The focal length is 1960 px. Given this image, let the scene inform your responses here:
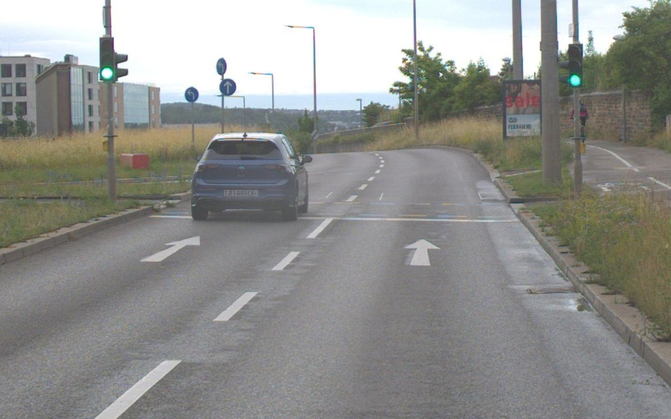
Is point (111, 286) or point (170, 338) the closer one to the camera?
point (170, 338)

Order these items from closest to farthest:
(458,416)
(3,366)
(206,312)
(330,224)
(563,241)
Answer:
(458,416)
(3,366)
(206,312)
(563,241)
(330,224)

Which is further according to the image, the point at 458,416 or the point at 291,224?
the point at 291,224

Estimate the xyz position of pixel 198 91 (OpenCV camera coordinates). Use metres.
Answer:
(-5.36, -4.60, 77.18)

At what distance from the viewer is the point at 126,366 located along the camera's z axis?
12938mm

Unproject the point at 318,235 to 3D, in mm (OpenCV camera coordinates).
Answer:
(-233, 360, 27472)

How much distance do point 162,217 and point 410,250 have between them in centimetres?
741

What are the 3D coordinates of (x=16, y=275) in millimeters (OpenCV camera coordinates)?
(-3333, 681, 20653)

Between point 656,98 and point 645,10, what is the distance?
453cm

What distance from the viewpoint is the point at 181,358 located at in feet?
43.8

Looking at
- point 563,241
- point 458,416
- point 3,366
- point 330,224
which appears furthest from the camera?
point 330,224

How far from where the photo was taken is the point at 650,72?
230 feet

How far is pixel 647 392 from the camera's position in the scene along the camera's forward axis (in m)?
12.0

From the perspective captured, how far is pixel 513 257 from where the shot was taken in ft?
78.7

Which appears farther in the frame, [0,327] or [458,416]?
[0,327]

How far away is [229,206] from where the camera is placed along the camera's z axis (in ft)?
104

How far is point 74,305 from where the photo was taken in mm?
17418

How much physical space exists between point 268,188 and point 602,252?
390 inches

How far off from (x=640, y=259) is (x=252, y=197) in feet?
42.6

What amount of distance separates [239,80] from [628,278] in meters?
50.4

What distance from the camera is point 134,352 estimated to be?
14.0 m

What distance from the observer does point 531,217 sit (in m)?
32.8

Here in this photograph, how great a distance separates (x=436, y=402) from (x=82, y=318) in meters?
5.31
